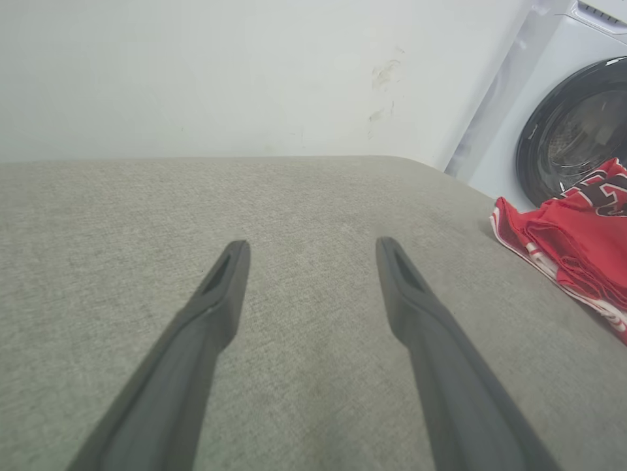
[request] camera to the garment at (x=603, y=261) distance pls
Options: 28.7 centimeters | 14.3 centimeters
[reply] 28.7 centimeters
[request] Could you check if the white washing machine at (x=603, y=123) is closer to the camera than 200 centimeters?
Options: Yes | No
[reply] Yes
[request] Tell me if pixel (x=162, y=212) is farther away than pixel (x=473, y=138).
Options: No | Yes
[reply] No
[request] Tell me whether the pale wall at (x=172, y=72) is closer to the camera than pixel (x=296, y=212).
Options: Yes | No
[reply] No
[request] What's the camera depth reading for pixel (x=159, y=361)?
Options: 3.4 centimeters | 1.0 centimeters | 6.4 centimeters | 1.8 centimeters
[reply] 6.4 centimeters
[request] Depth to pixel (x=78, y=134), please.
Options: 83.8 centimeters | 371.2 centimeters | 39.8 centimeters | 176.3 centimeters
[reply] 39.8 centimeters
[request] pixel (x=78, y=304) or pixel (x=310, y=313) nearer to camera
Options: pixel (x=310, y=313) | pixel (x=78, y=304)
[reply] pixel (x=78, y=304)
